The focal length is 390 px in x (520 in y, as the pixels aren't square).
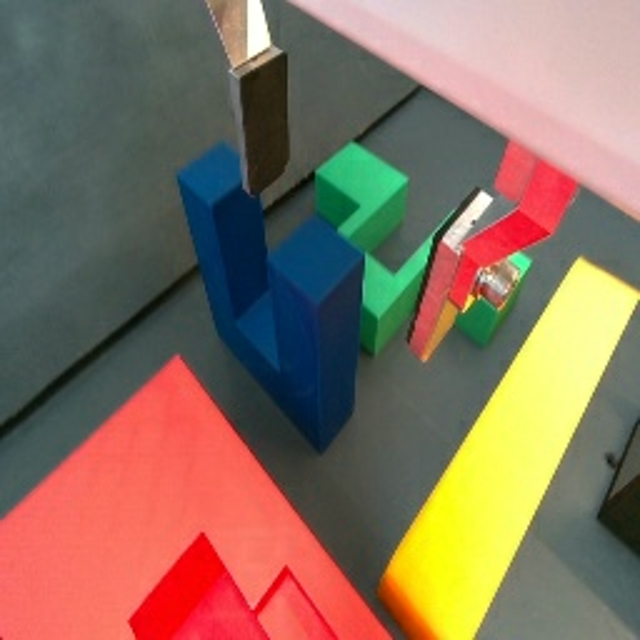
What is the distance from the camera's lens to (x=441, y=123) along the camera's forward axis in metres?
0.397

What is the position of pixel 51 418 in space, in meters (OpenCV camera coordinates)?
(-0.166, 0.046, 0.247)

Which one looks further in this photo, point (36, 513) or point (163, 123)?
point (163, 123)

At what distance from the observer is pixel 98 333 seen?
0.262 metres

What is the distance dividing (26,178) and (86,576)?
0.192 metres

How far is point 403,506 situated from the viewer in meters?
0.213

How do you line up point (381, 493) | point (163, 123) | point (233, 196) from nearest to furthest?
point (233, 196), point (381, 493), point (163, 123)

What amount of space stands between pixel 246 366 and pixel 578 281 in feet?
0.692

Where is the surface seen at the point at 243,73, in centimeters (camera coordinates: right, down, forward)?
(-2.1, -5.8, 12.1)

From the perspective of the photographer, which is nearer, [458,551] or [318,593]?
[318,593]

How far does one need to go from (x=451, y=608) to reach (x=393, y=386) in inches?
4.31

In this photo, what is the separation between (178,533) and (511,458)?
0.497 feet

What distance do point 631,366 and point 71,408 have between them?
36.2 centimetres

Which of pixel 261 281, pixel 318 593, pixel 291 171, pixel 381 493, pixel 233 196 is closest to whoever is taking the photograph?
pixel 318 593

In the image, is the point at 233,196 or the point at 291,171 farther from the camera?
the point at 291,171

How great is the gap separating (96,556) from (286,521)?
0.075 meters

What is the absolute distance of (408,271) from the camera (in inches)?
10.07

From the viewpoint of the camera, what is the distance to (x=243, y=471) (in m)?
0.168

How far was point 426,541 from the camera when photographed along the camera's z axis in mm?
168

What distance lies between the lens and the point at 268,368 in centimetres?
22.6

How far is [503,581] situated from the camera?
193mm

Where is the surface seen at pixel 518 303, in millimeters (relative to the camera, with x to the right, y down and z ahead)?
(148, -10, 279)

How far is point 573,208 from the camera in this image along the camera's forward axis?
32.7 cm
